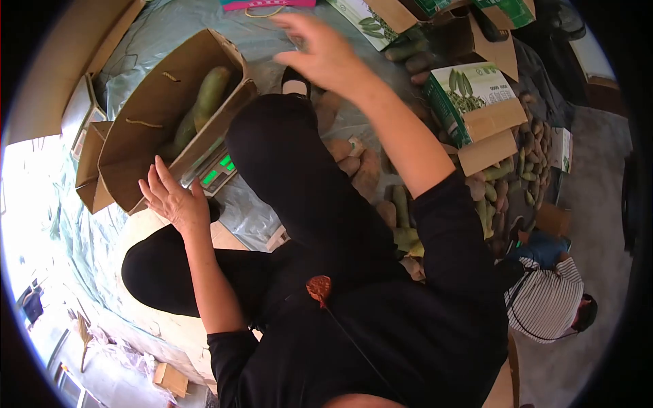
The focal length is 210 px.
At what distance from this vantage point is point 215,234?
27.30 inches

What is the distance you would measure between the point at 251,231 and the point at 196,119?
44.1 centimetres

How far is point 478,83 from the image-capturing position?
459 mm

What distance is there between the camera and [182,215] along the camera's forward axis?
0.28 metres

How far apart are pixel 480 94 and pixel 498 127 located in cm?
12.2

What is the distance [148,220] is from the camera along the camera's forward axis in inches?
23.90

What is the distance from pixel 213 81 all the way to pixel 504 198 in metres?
1.17

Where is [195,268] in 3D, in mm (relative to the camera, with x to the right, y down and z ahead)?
(-206, 108, 285)

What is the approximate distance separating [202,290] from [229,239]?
43.2 cm

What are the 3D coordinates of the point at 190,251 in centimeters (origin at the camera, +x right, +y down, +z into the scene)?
(-21.4, 8.0, 28.6)

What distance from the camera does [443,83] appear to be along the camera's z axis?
0.49 metres

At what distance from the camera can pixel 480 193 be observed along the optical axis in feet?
1.92

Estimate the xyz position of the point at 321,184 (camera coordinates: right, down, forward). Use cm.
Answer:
(0.1, -2.6, 29.8)

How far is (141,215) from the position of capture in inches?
24.17

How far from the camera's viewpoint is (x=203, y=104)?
12.94 inches

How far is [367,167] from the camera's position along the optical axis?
63.4 cm
